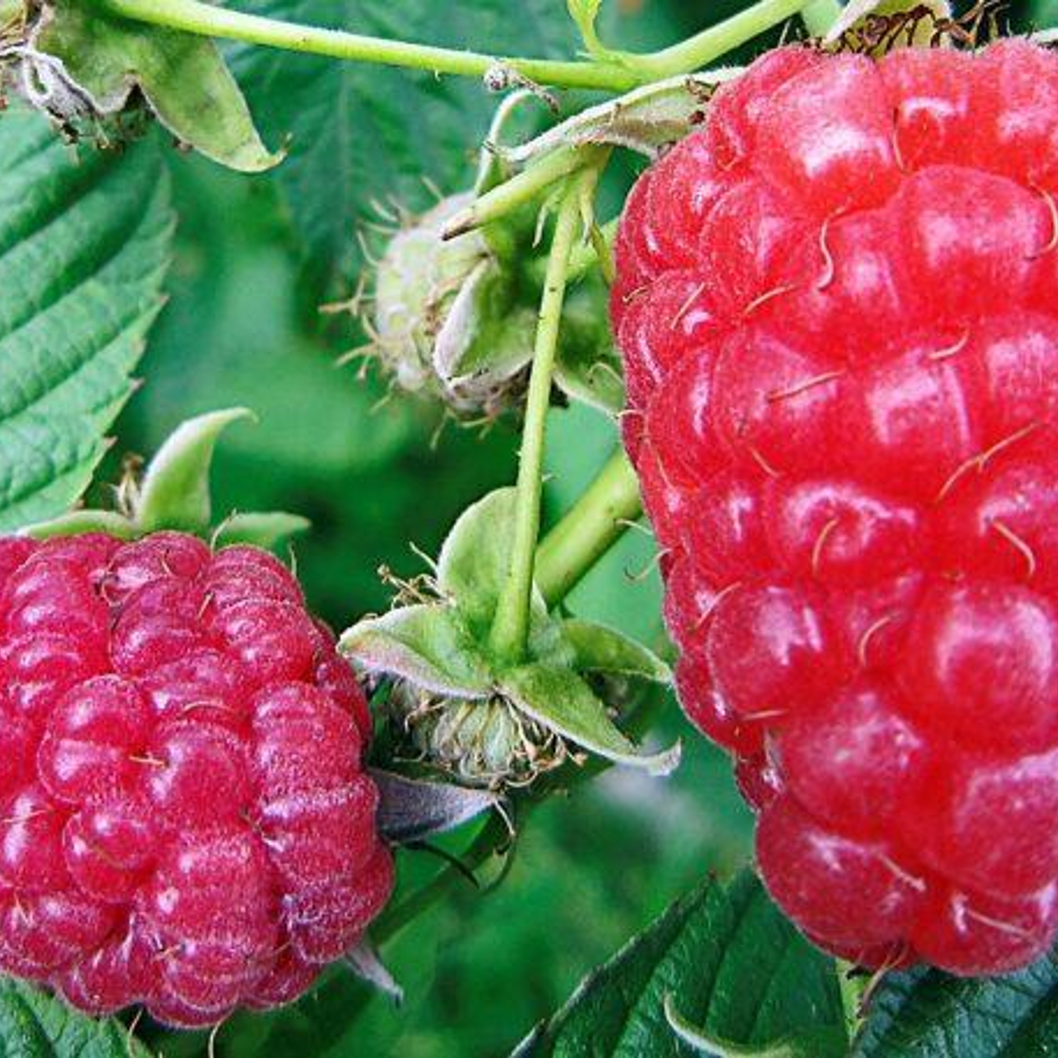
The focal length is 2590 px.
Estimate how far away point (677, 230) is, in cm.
10.6
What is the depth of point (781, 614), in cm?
9.8
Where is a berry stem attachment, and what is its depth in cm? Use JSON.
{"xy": [538, 408], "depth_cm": 11.4}
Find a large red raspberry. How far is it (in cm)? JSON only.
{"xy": [927, 480], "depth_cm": 9.7}
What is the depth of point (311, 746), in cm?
11.3
